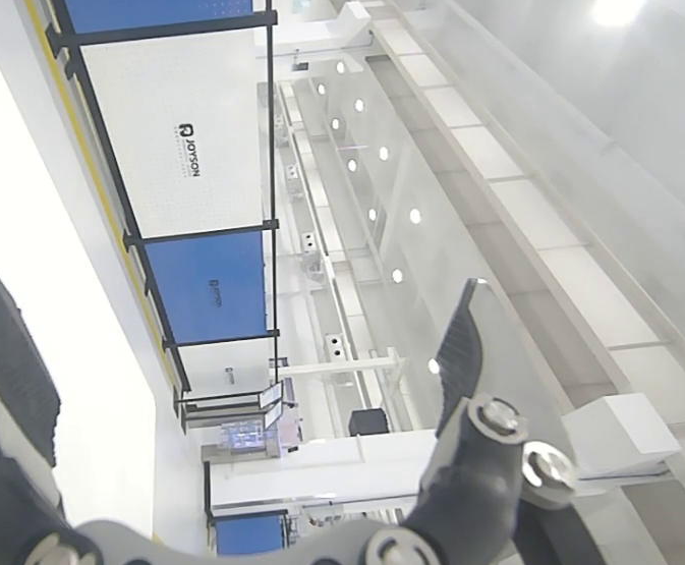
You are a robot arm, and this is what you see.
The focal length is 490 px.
(1) From the camera, how far is pixel (586, 341)?
Solution: Approximately 13.3 feet.
(2) Distance, pixel (638, 12) to pixel (14, 274)?
Solution: Approximately 14.5 feet.
(3) whats closer to the camera pixel (638, 12) or pixel (301, 249)
Solution: pixel (638, 12)
